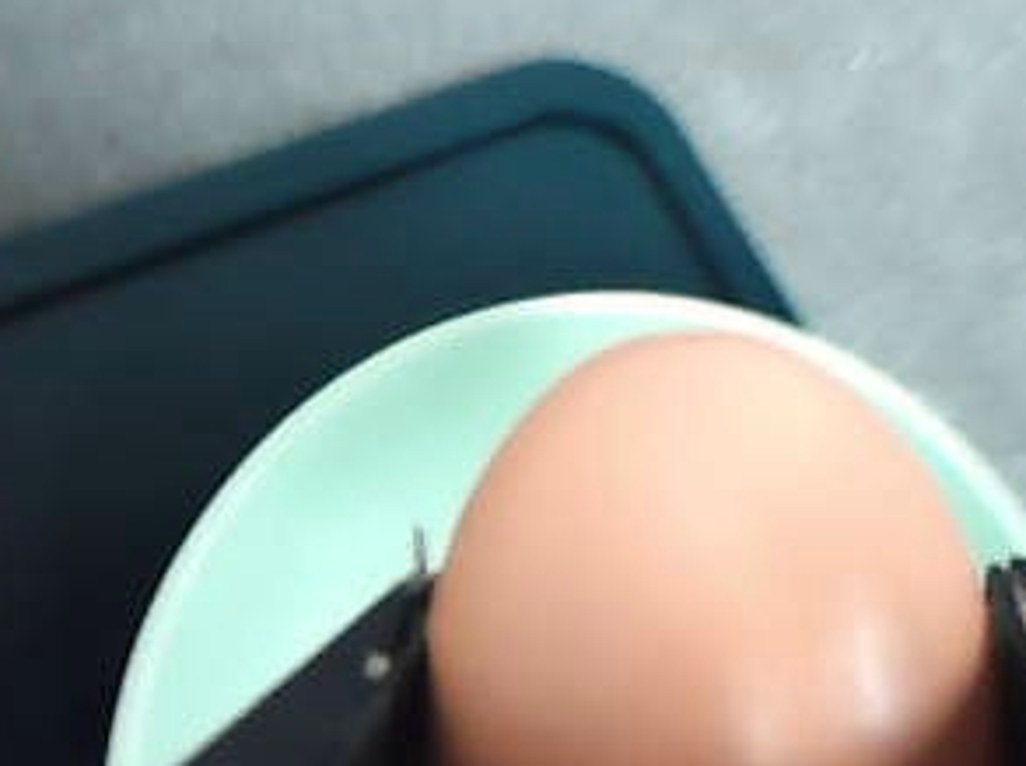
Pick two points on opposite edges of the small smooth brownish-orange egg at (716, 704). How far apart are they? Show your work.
Actual size: about 3.7 cm
Opposite edges: (435, 704), (992, 704)
Size in the image = 992 - 435 = 557 px
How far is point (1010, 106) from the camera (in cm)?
36.4
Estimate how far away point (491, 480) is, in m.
0.113
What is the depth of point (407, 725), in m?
0.108
